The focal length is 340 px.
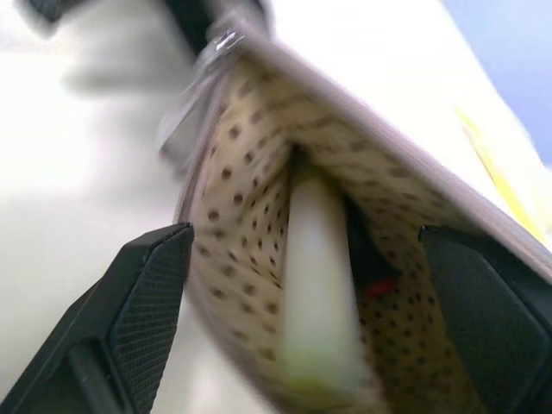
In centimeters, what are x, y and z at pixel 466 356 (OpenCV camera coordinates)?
(4.3, 3.3, 7.5)

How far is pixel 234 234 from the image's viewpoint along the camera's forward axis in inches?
4.69

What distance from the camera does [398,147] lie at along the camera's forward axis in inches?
2.91

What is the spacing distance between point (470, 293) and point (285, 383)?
0.054 meters

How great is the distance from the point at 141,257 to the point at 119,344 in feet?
0.058

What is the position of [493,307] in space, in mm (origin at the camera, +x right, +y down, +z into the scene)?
(44, 20, 67)

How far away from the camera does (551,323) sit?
54 millimetres

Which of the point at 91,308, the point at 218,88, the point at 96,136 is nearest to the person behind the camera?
the point at 91,308

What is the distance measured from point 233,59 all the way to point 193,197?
4.1 cm

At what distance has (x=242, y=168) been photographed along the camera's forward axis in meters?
0.115

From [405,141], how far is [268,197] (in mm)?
69

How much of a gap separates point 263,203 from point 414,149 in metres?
0.070

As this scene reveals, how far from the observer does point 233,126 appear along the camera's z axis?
0.104 metres

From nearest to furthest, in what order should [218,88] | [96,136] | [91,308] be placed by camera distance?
[91,308] < [218,88] < [96,136]

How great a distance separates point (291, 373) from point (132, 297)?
5.2cm

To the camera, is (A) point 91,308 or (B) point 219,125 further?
(B) point 219,125

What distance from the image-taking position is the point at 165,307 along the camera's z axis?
0.079m

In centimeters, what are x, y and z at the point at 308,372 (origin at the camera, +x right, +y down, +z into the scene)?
(1.0, 4.5, 9.1)

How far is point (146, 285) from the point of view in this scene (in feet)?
0.224

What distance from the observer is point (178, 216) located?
0.343 ft

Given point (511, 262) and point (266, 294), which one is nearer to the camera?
point (511, 262)

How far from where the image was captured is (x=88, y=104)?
15.4 cm

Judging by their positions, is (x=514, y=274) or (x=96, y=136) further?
(x=96, y=136)
